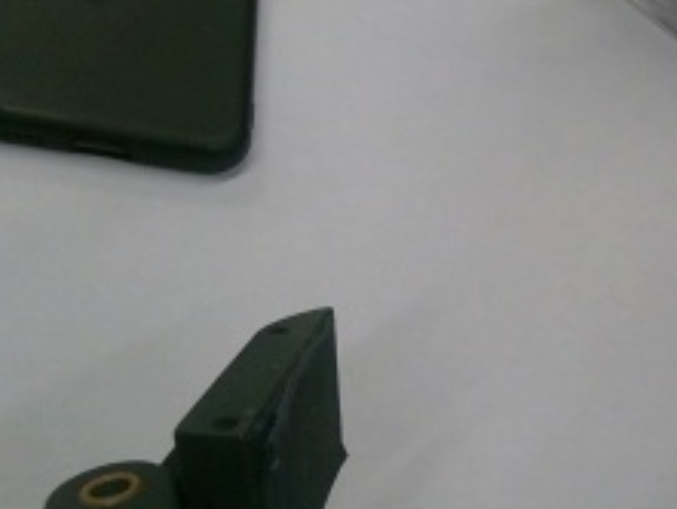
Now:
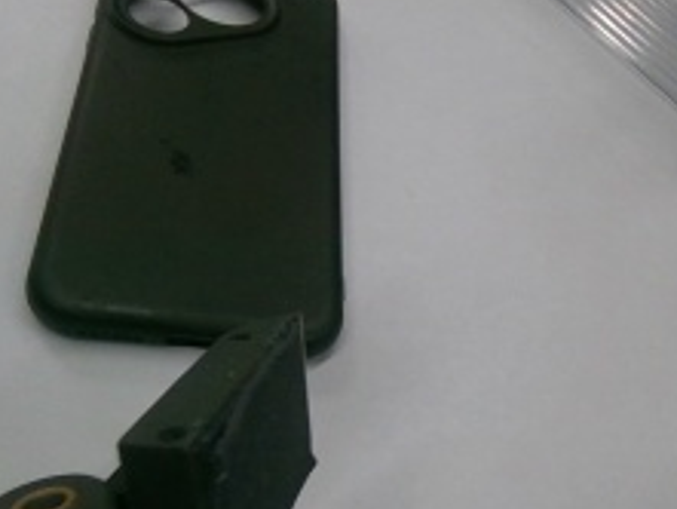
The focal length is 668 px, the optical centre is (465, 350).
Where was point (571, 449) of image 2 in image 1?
[488, 273]
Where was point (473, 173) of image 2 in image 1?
[400, 33]
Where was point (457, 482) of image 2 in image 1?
[366, 292]
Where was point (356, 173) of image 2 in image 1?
[278, 24]
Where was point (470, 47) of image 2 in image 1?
out of view
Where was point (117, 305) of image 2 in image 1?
[19, 105]
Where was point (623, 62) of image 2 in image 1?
out of view
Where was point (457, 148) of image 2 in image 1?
[385, 11]
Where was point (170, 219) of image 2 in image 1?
[76, 38]
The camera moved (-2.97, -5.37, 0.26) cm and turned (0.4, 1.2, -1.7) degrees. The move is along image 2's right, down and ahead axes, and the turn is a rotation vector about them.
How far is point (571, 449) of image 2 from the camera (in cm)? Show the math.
Match in image 1: (488, 273)
Lens distortion: small
Corrected for the turn = (488, 273) rotated by (-0.4, -1.2, 1.7) degrees = (476, 278)
Disparity in y = 278 − 449 = -171 px
Pixels from centre = 278 − 350 = -72 px
Depth = (focal length × move down − pixels from centre × move ahead) / disparity = (668 × (-5.37) − (-72) × 0.26) / (-171) = (-3587.16 − (-18.72)) / (-171) = -3568.44 / (-171) = 20.9 cm
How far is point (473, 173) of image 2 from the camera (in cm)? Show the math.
Match in image 1: (400, 33)
Lens distortion: small
Corrected for the turn = (400, 33) rotated by (-0.4, -1.2, 1.7) degrees = (395, 36)
Disparity in y = 36 − 173 = -137 px
Pixels from centre = 36 − 350 = -314 px
Depth = (focal length × move down − pixels from centre × move ahead) / disparity = (668 × (-5.37) − (-314) × 0.26) / (-137) = (-3587.16 − (-81.64)) / (-137) = -3505.52 / (-137) = 25.6 cm
